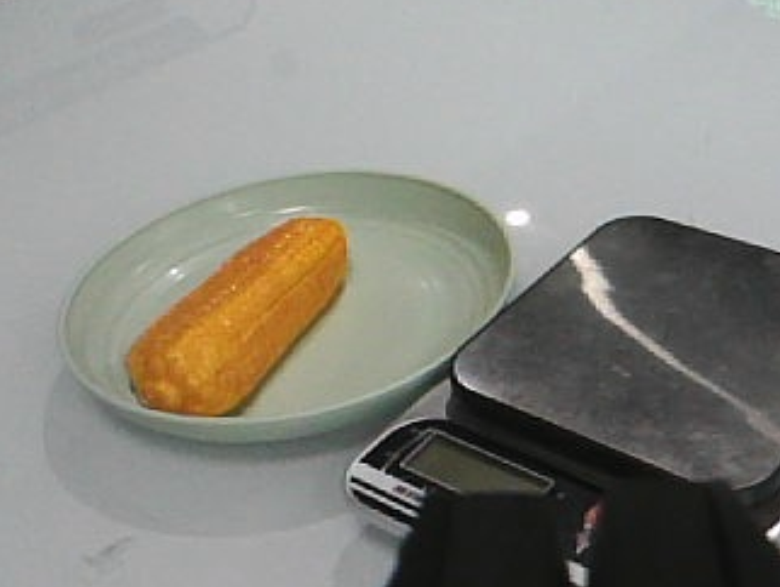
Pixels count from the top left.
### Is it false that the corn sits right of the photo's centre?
yes

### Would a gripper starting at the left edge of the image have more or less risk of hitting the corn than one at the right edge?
more

